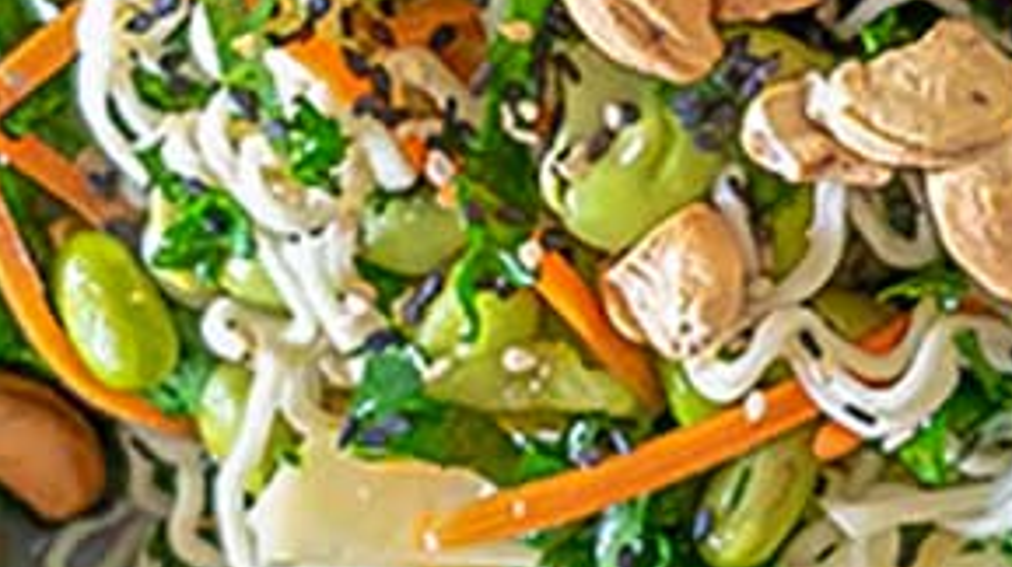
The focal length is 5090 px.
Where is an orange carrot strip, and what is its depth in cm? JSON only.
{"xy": [621, 474], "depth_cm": 47.4}
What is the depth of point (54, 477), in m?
0.513
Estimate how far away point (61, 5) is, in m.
0.491
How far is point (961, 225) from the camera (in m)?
0.459
